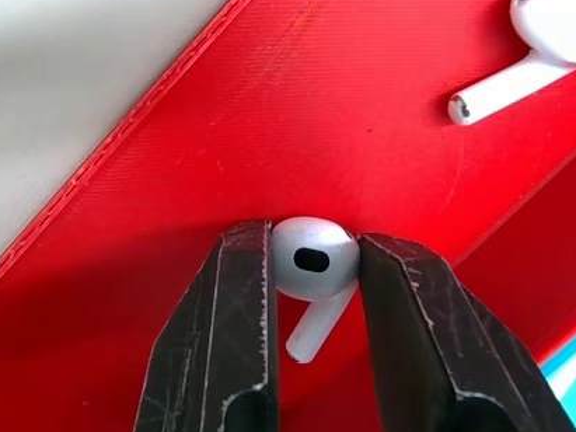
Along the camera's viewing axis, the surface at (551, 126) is 10.9 centimeters out.
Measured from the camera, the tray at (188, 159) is 9.8 centimeters away.
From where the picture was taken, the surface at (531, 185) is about 11.4 centimeters away.
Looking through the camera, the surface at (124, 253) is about 10.2 centimeters away.
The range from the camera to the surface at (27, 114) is 9.1 centimeters.
